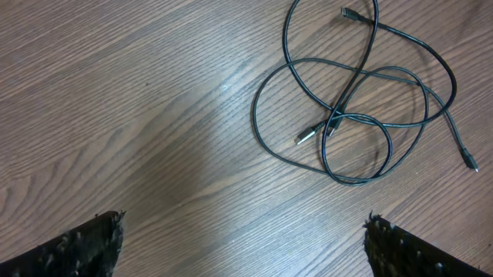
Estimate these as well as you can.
Question: Please say whether the small plug connector near column 467, row 158 lies to the right of the robot's hand. (Y/N)
Answer: Y

Question: Approach-axis distance from fingertips to the small plug connector near column 467, row 158, please.
Answer: Roughly 9.8 in

